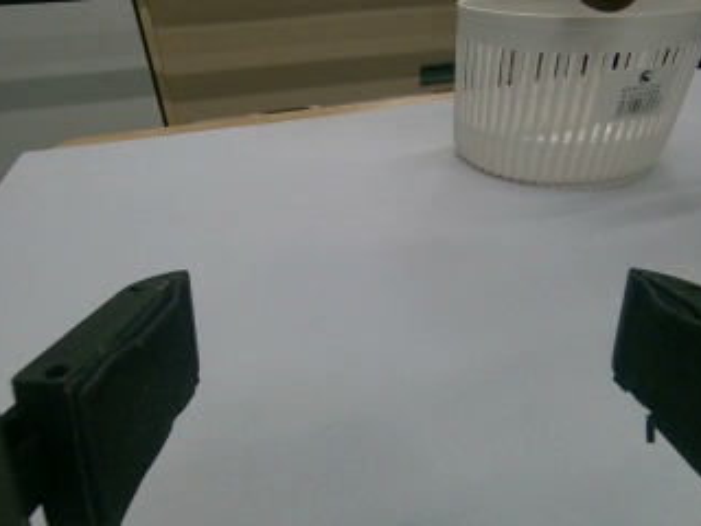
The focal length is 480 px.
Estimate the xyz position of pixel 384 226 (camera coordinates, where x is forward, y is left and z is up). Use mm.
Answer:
(275, -19, 21)

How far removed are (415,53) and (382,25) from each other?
0.147 m

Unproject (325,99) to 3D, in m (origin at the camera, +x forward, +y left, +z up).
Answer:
(1.490, 0.079, 0.511)

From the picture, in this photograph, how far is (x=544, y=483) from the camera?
144 millimetres

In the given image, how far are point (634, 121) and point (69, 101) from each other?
1354 mm

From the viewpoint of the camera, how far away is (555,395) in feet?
0.561

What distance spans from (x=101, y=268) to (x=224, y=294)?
0.246 ft

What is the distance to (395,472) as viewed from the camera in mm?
149

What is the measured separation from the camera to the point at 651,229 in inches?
10.31

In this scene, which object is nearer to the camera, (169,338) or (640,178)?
(169,338)

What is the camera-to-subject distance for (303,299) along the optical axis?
0.223 metres

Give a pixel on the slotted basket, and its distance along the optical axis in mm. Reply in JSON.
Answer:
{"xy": [579, 93], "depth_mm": 269}

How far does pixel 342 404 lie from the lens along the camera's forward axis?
0.564 ft

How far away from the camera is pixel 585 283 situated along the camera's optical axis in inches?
8.81

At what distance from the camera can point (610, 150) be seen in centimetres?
29.2

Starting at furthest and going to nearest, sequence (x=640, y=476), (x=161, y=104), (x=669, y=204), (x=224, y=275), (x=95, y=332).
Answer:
(x=161, y=104), (x=669, y=204), (x=224, y=275), (x=640, y=476), (x=95, y=332)

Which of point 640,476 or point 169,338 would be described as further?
point 640,476

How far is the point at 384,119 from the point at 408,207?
0.172m
